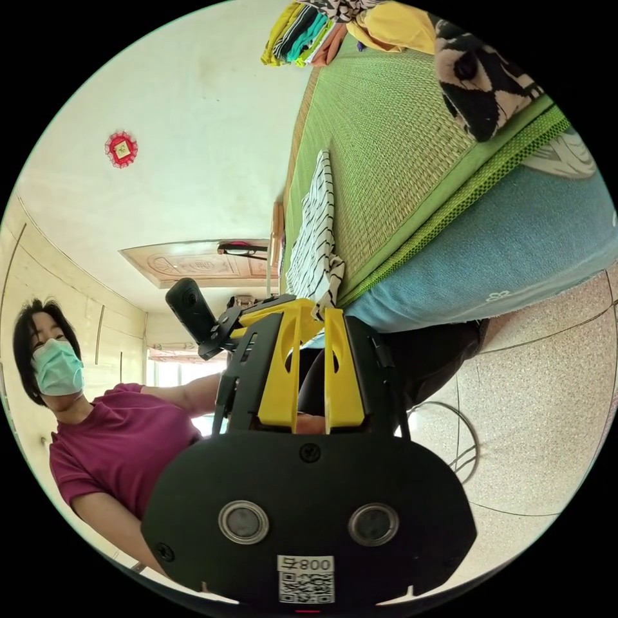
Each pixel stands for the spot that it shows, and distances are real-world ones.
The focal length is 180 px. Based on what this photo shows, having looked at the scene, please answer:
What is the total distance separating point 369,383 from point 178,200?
162.8 centimetres

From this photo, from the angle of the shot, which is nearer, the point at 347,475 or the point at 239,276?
the point at 347,475

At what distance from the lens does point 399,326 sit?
203mm

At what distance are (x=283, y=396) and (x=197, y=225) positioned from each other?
5.794 ft

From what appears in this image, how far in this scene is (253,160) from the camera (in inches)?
33.04

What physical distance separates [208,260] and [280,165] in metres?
1.46

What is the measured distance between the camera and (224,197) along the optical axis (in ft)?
3.54

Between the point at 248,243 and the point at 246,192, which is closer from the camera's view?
the point at 246,192

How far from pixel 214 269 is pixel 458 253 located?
2538 mm

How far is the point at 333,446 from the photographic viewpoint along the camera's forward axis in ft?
0.15

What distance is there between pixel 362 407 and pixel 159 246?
2.22 m

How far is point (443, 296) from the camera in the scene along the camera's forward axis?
0.13 m

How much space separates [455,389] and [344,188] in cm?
76.5

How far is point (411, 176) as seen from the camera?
96mm

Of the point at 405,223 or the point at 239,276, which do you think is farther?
the point at 239,276

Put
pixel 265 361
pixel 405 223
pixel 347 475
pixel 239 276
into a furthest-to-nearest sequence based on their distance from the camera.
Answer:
1. pixel 239 276
2. pixel 405 223
3. pixel 265 361
4. pixel 347 475

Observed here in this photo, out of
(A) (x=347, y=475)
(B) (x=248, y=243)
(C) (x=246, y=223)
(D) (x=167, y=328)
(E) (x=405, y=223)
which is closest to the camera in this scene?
(A) (x=347, y=475)

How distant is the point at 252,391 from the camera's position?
67mm

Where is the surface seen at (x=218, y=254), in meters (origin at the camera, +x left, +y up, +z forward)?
(1.028, 0.677, 1.806)

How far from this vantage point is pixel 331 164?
0.888 feet

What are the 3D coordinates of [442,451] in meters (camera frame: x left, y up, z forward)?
(-0.580, -0.596, 0.514)

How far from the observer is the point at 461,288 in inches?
4.30

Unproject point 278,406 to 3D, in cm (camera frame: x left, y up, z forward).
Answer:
(1.2, -3.5, 6.4)
